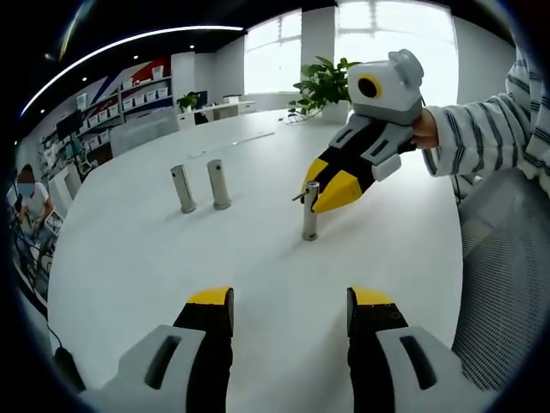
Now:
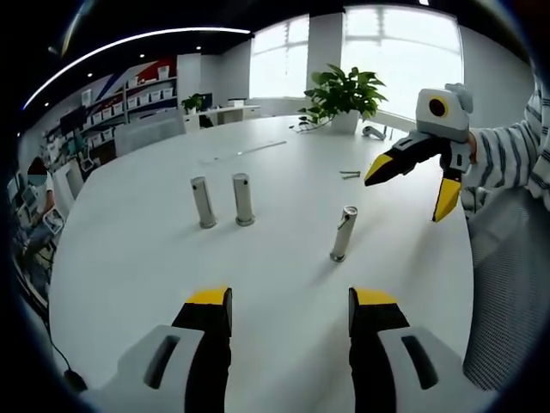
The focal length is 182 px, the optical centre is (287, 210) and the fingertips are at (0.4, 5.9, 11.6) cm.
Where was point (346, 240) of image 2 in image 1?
[315, 217]
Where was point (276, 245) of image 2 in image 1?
[248, 226]
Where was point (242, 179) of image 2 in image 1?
[215, 164]
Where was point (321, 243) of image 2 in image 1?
[294, 223]
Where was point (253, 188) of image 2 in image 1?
[226, 174]
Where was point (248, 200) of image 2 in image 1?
[223, 185]
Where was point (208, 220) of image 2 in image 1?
[188, 206]
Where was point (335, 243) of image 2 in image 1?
[306, 222]
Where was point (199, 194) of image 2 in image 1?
[179, 181]
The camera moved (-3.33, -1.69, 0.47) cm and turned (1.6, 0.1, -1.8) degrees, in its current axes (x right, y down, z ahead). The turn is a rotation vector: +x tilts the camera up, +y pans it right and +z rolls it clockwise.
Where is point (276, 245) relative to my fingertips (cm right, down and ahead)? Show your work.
Same point in image 1: (248, 226)
Lens distortion: small
Without the rotation = (248, 226) rotated by (-1.6, -0.1, 1.8) degrees = (247, 230)
Parallax in x = 247 − 276 = -29 px
Pixels from centre = 247 − 287 = -40 px
Depth = (focal length × move right − pixels from centre × move ahead) / parallax = (182 × (-3.33) − (-40) × 0.47) / (-29) = (-606.06 − (-18.8)) / (-29) = -587.26 / (-29) = 20.3 cm
Right of the camera = (x − centre x) × depth / focal length = (276 − 287) × 20.3 / 182 = -1.2 cm
Down from the camera = (y − centre y) × depth / focal length = (245 − 210) × 20.3 / 182 = 3.9 cm
From the fingertips = (right, down, depth) − fingertips = (-1.2, 3.9, 20.3) − (0.4, 5.9, 11.6) = (-1.6, -2.0, 8.7) cm
Between the fingers? no
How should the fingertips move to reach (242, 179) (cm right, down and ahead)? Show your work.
Same point in image 1: (215, 164)
Lens distortion: too large to triangulate
Estimated depth ≈ 19.7 cm
Right of the camera ≈ -5.0 cm
Down from the camera ≈ -3.5 cm
From the fingertips = (right, down, depth) − fingertips = (-5.0, -3.5, 19.7) − (0.4, 5.9, 11.6) = (-5.4, -9.4, 8.1) cm
Between the fingers? no
